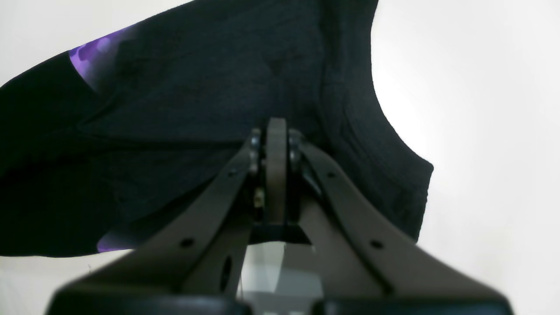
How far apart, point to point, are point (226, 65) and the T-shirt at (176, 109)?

In the real scene, point (226, 65) and the T-shirt at (176, 109) are separated by 5.0 centimeters, point to point.

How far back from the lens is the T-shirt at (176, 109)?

In camera coordinates, the T-shirt at (176, 109) has a depth of 17.8 centimeters.

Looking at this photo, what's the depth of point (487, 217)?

Point (487, 217) appears at a camera distance of 15.2 centimeters.

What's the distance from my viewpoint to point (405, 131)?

The distance from the camera to point (405, 131) is 16.4 centimeters.

